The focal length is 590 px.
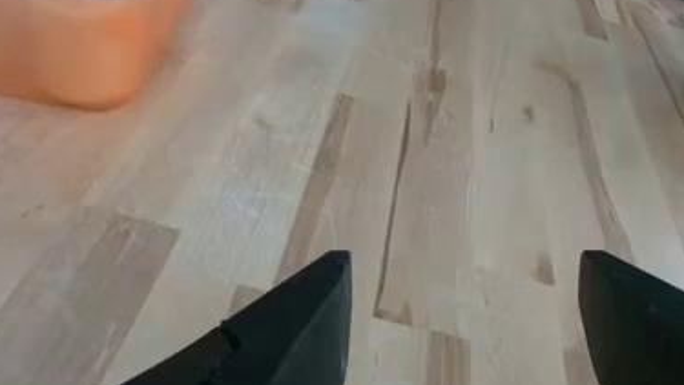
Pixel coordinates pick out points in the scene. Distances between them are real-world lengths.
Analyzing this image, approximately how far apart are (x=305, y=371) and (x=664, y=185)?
0.377 meters

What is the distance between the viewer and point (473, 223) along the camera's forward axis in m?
0.315

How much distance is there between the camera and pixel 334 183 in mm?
316

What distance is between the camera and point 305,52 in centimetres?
40.1

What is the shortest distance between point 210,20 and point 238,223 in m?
0.178

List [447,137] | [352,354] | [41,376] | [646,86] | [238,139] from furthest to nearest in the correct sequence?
[646,86]
[447,137]
[238,139]
[352,354]
[41,376]

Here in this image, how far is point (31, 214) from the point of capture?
0.267 meters

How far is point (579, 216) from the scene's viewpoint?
13.32 inches

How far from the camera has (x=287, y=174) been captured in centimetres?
31.5

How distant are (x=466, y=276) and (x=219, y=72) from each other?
0.191 meters

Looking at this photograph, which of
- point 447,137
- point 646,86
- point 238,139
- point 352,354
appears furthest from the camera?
point 646,86

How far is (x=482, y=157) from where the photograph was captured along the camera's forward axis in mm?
358

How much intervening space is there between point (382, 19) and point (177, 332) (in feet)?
1.001

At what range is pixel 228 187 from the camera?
300 mm

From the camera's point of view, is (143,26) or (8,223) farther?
(143,26)

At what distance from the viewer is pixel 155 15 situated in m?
0.314

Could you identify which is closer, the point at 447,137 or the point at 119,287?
the point at 119,287

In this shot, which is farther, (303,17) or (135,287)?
(303,17)

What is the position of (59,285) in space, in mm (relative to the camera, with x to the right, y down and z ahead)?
(-108, 36, 246)

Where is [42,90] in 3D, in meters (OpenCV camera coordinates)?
(-0.144, -0.050, 0.308)

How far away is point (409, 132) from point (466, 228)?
79mm

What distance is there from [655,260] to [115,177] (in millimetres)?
290

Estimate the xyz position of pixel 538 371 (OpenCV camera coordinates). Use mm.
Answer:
(88, 80, 256)
